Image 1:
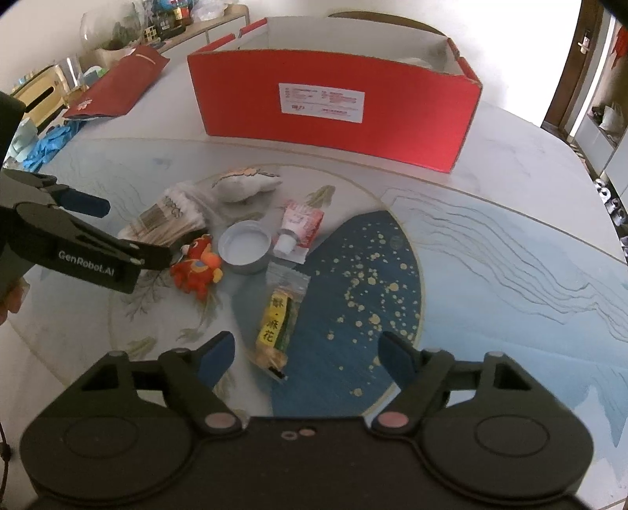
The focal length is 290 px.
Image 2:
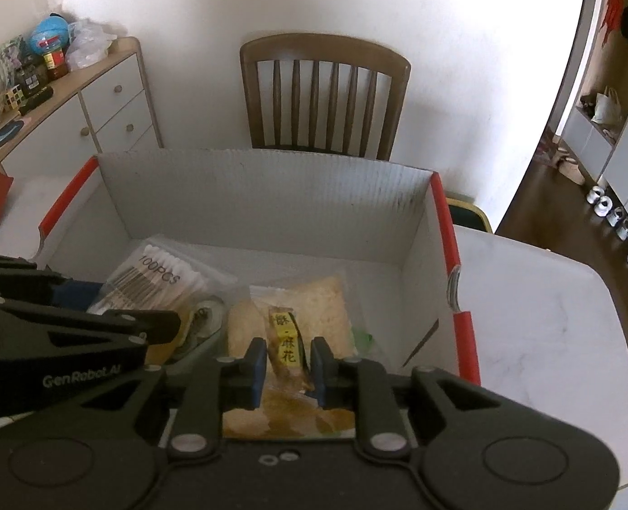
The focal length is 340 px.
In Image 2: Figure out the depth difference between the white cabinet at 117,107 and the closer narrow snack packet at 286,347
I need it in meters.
Roughly 0.626 m.
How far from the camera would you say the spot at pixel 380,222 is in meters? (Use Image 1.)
I'd estimate 0.231 m.
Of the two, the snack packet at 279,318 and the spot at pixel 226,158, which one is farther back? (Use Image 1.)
The spot at pixel 226,158 is deeper.
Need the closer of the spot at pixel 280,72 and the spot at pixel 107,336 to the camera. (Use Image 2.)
Going with the spot at pixel 107,336.
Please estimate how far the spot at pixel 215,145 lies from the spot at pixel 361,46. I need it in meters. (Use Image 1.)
That's roughly 0.260 m.
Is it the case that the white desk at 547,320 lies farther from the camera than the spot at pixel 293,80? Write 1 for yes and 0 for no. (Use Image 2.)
0
